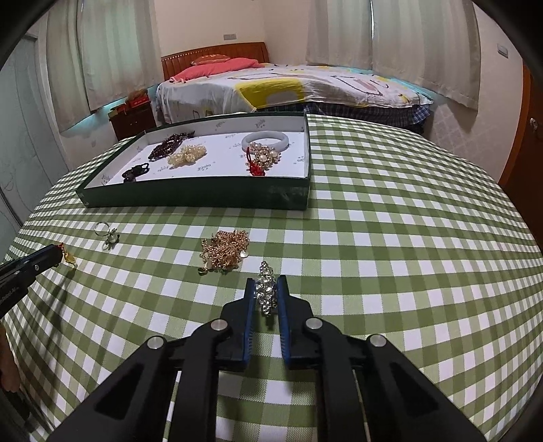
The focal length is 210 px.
Check whether point <441, 241> lies at a greater depth than point <413, 339>.
yes

Give me the depth of point <178, 193>. I need it in meters. Round it.
0.19 m

How far away does point <229, 128> sit from the point where this was shot, in meters? Round it.
0.33 m

Report the point-to-point distance between point <215, 254> and point <441, 241>. I need it in meters. Round it.
0.21 m

What is the direct line distance between point <368, 242> and point <178, 193>, in meters? Round it.
0.18 m

Find the real distance, not the image one, between point <413, 339> and point <229, 128>. I need it in meters. Round it.
0.38 m

From this vantage point, how far off is point <194, 324>, in meters? Round it.
0.12 m

